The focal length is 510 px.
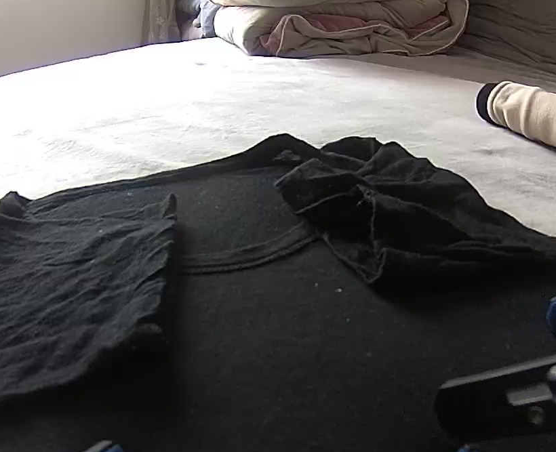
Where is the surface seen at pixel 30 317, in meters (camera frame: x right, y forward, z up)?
(-0.104, 0.193, -0.034)

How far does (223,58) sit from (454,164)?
691 mm

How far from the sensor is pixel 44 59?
2.090m

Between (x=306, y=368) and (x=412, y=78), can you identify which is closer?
(x=306, y=368)

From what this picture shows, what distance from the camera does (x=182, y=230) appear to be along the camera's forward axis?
10.56 inches

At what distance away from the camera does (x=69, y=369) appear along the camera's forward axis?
165 millimetres

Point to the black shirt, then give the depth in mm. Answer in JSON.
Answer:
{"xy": [243, 341], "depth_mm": 183}

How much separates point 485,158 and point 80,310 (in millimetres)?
339

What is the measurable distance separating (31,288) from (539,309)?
0.746 feet

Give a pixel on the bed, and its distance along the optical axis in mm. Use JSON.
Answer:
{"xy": [161, 111], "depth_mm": 553}

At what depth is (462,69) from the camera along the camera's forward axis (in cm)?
85.5

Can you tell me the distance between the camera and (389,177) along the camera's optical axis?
327 millimetres

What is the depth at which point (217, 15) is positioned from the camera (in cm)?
130.8

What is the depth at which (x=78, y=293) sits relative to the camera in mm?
206

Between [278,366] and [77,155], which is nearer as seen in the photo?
[278,366]

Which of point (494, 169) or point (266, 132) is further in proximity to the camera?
point (266, 132)

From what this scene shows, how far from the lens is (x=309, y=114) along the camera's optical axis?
51.7 centimetres

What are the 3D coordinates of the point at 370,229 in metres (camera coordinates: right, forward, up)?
(0.045, 0.246, -0.001)

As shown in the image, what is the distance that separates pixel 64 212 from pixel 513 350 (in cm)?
26.1
